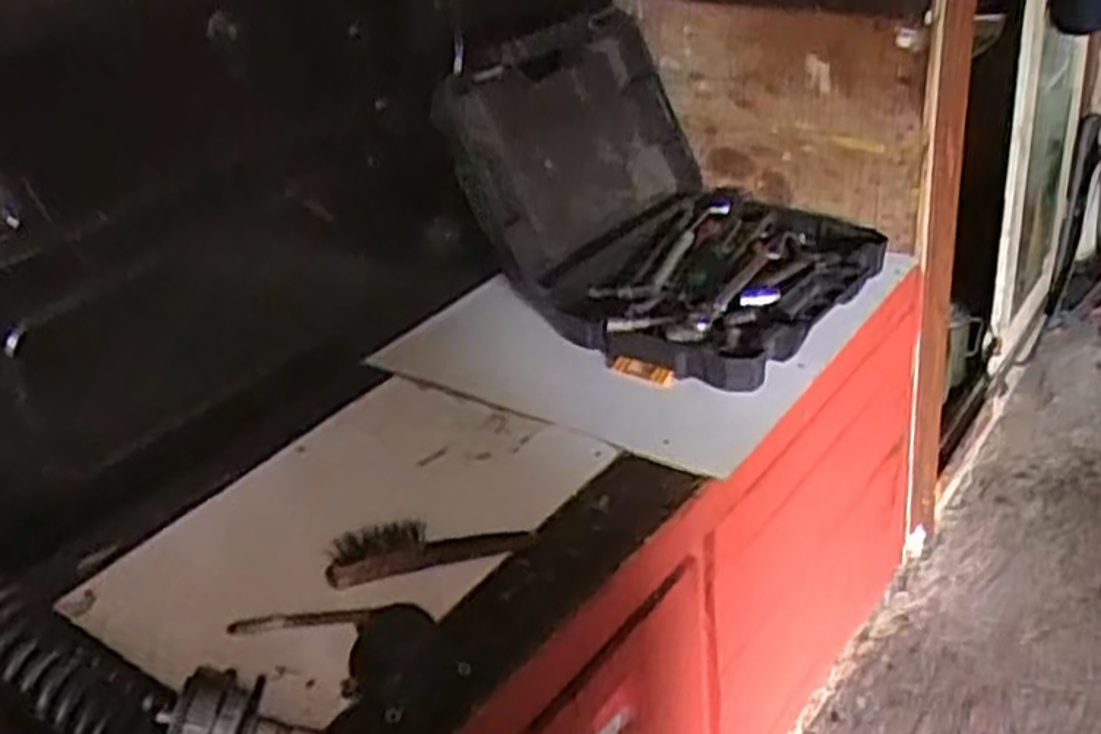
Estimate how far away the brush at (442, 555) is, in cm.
105.8
